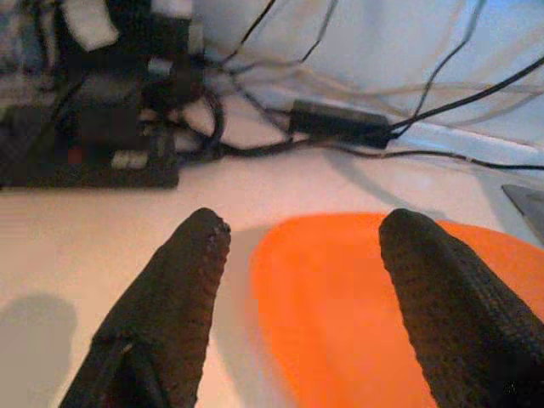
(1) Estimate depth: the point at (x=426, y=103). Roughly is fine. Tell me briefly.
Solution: 44 cm from the camera.
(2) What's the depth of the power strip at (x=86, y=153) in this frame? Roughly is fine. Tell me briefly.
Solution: The depth is 26 cm.
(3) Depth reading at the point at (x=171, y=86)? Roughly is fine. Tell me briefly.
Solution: 41 cm.
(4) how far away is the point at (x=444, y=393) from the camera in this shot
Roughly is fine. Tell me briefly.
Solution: Looks like 7 cm.
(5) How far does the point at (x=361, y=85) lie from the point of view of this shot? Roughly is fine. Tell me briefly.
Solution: Depth: 47 cm.
